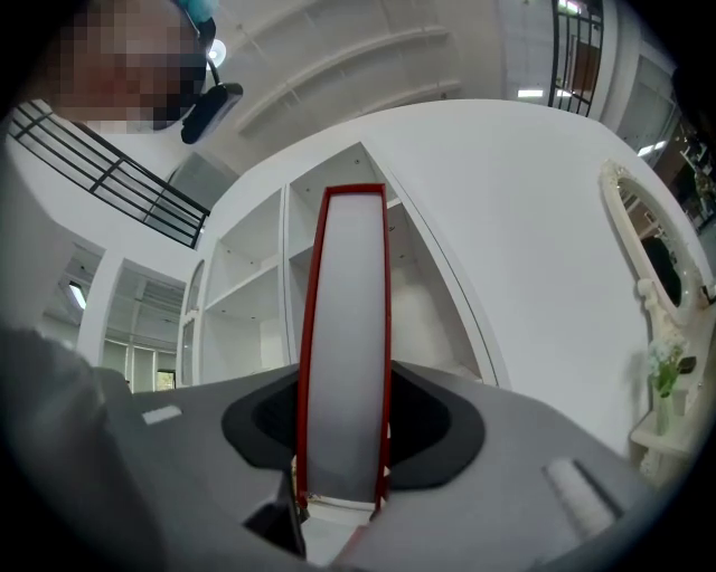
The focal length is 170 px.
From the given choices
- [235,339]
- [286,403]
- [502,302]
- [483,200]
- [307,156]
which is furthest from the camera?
[307,156]

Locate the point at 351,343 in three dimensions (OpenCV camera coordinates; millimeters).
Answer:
(-2, 28, 75)

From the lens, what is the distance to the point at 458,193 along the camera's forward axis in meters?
0.485

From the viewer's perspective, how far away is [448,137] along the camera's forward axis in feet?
1.948

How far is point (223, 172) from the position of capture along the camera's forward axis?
2.323m

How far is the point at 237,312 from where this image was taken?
20.89 inches

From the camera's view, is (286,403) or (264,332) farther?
(264,332)

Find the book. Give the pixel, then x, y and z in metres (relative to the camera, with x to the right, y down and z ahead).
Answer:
(347, 313), at (-0.004, 0.014, 0.079)

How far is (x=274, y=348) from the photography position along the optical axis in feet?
1.916

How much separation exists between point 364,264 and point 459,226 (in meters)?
0.502

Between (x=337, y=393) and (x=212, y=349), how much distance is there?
2.056 feet

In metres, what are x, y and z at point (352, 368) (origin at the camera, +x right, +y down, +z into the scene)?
(-0.001, 0.038, 0.071)

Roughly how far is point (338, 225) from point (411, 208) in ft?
0.713

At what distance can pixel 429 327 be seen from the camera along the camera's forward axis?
40.5cm

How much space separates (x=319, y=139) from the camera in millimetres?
1114

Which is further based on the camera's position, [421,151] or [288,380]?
[421,151]

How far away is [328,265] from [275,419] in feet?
0.244

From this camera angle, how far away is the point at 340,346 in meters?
0.074
